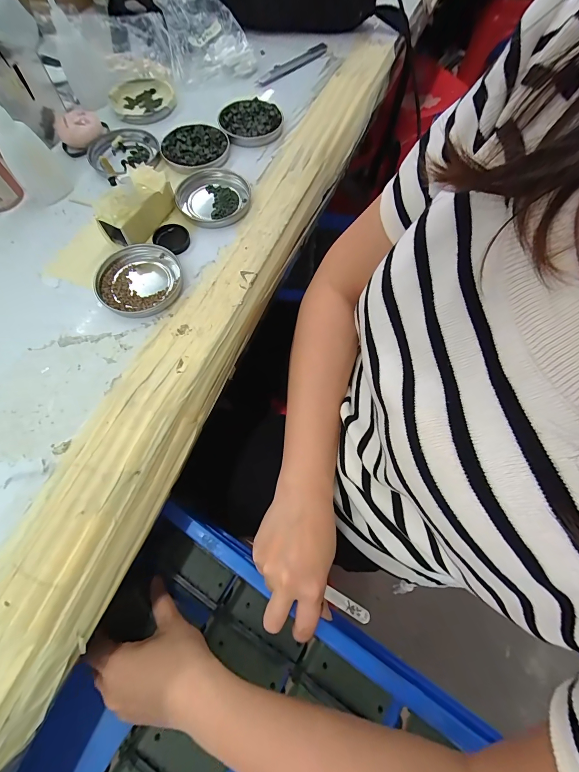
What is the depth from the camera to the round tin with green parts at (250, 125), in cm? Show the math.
Edge pixels: (217, 119), (283, 119)
Physical size across the line of sight ≈ 8.1 cm
Size in pixels = 283 - 217 = 66 px
Focal length ≈ 320 px
Depth = focal length × physical size / size in pixels = 320 × 8.1 / 66 = 39.3 cm
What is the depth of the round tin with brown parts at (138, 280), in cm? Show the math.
Edge pixels: (93, 280), (183, 280)
Physical size across the line of sight ≈ 8.5 cm
Size in pixels = 183 - 93 = 90 px
Depth = focal length × physical size / size in pixels = 320 × 8.5 / 90 = 30.2 cm
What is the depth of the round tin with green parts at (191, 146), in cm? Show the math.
Edge pixels: (160, 147), (229, 147)
Physical size across the line of sight ≈ 8.1 cm
Size in pixels = 229 - 160 = 69 px
Depth = focal length × physical size / size in pixels = 320 × 8.1 / 69 = 37.6 cm
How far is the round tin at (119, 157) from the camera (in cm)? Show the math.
Edge pixels: (90, 164), (157, 139)
Physical size across the line of sight ≈ 8.6 cm
Size in pixels = √((157 - 90)² + (164 - 139)²) = 72 px
Depth = focal length × physical size / size in pixels = 320 × 8.6 / 72 = 38.2 cm
